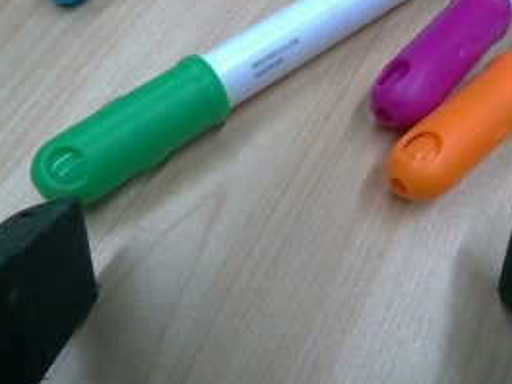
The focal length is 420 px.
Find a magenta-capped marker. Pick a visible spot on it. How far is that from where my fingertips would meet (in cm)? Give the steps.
Where the fingertips would meet: at (303, 232), depth ≈ 11.2 cm
Magenta-capped marker: at (427, 70), depth ≈ 10.0 cm
Forward = object depth - fingertip depth = 10.0 - 11.2 = -1.2 cm
Right of the fingertips ≈ 2.9 cm
Down from the fingertips ≈ -3.9 cm
Straight-line distance = sqrt(forward^2 + right^2 + down^2) = sqrt((-1.2)^2 + 2.9^2 + (-3.9)^2) = 5.0 cm
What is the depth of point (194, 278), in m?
0.097
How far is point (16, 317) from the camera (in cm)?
6.2
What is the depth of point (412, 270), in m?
0.098
